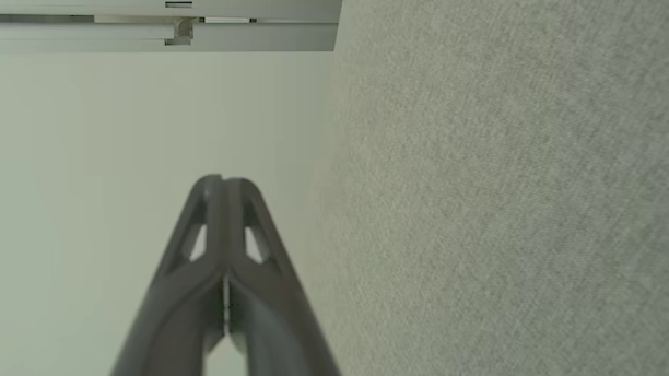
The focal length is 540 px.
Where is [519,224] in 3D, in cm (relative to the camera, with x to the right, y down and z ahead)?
(6.3, 1.2, 21.1)

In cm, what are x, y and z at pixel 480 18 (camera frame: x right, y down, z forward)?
(5.7, -6.8, 22.9)

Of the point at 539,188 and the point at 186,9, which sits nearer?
the point at 539,188

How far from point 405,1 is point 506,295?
0.158 metres

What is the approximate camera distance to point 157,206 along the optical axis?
72.2 cm

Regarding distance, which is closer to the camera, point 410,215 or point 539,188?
point 539,188

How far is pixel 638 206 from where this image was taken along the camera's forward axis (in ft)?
0.542

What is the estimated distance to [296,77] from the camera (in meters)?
0.724

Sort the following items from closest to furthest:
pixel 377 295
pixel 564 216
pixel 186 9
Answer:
pixel 564 216 < pixel 377 295 < pixel 186 9

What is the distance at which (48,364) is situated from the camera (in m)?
0.837

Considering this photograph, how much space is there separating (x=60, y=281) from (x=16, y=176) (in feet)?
0.624

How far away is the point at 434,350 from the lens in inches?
10.87

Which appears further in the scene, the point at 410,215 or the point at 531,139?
the point at 410,215

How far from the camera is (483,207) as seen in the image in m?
0.231

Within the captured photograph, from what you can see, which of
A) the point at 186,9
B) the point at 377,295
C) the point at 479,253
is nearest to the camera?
the point at 479,253

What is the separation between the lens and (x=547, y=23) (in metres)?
0.193

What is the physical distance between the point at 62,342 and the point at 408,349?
2.335ft

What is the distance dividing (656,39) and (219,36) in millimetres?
567

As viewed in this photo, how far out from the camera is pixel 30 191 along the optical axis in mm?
653

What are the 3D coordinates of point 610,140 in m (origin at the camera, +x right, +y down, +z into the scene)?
(0.077, -0.014, 0.173)

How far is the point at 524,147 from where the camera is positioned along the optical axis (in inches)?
8.12

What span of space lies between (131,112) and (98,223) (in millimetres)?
174

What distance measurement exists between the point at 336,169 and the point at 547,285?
0.727 ft
